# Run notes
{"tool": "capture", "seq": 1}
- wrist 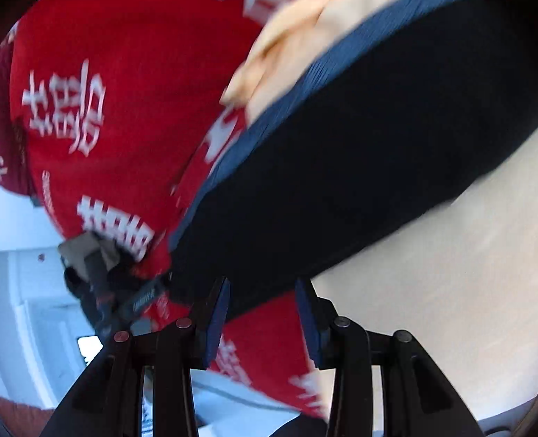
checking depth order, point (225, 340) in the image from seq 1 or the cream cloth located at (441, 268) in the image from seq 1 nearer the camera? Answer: cream cloth located at (441, 268) in the image from seq 1
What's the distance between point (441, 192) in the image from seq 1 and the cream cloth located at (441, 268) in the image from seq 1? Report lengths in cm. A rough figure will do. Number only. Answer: 4
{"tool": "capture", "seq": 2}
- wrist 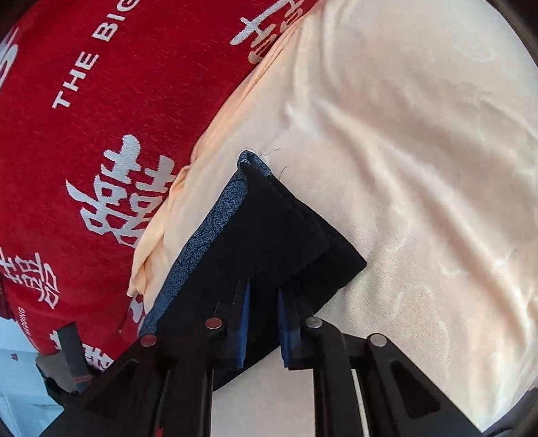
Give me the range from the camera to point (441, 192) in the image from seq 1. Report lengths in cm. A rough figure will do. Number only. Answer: 9
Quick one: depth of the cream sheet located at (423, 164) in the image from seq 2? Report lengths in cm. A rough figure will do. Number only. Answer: 12
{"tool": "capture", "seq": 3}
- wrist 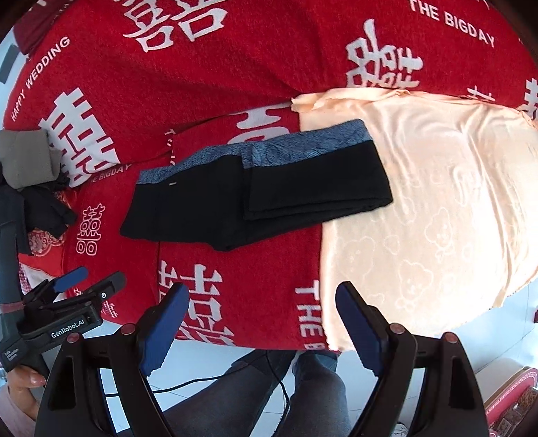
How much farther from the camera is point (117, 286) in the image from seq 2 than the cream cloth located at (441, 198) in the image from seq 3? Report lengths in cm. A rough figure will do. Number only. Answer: 8
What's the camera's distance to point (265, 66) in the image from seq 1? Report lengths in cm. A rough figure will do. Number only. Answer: 23
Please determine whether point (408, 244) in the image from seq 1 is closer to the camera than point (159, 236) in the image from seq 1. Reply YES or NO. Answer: YES.
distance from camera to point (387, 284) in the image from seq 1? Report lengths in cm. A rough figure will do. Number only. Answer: 12
